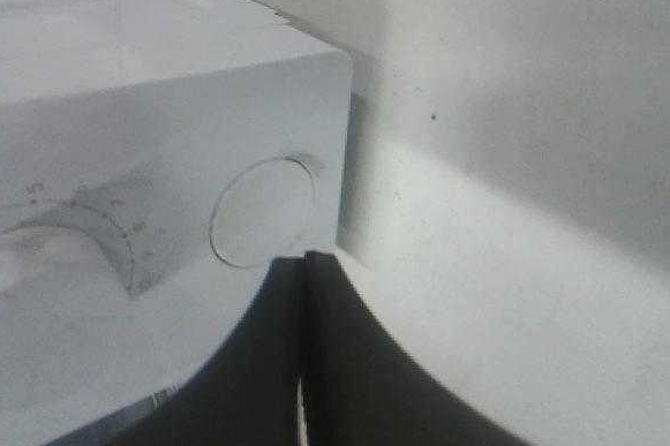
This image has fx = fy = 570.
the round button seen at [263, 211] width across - 35 mm
